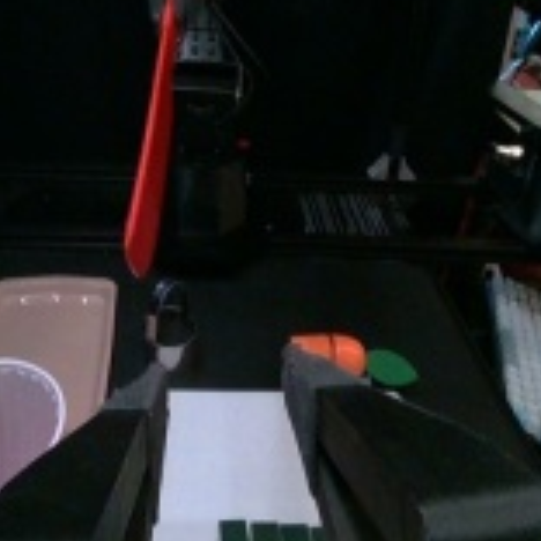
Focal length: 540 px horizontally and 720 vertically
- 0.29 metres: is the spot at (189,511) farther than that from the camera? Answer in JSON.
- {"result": true}
